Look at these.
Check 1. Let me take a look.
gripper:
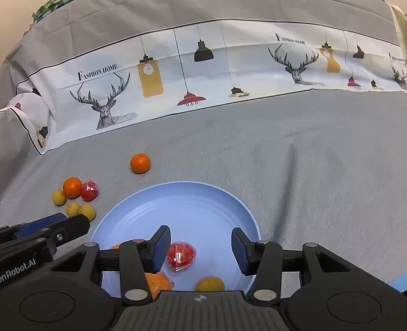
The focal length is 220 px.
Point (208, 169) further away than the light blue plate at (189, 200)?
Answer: yes
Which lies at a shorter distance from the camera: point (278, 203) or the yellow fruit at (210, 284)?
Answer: the yellow fruit at (210, 284)
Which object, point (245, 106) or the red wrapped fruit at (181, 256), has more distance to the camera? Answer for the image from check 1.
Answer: point (245, 106)
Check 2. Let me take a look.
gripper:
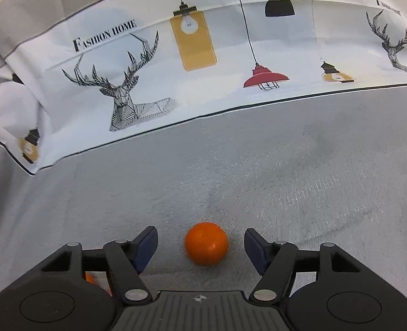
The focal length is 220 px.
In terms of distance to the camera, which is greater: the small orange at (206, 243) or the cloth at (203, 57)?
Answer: the cloth
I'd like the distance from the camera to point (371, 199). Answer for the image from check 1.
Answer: approx. 24.9 cm
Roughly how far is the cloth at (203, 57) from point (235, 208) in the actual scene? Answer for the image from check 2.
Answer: approx. 28.5 cm
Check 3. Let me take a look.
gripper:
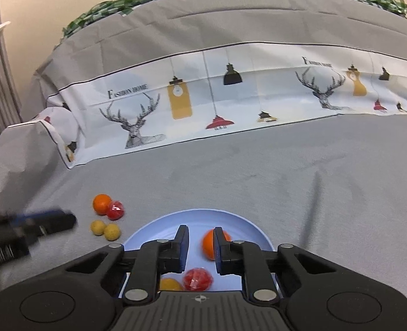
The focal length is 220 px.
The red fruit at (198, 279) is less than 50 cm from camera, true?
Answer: yes
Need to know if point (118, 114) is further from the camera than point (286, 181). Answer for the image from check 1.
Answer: yes
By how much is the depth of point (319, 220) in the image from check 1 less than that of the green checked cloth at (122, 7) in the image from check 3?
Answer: 33.1 cm
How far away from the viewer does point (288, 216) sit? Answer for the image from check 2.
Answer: approx. 18.8 cm
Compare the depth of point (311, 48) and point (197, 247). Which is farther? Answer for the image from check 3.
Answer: point (311, 48)
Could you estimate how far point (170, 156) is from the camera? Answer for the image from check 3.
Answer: approx. 51.2 cm
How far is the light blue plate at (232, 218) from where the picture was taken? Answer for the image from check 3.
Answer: approx. 28.1 cm
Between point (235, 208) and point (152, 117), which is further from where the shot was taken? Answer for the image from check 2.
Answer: point (152, 117)
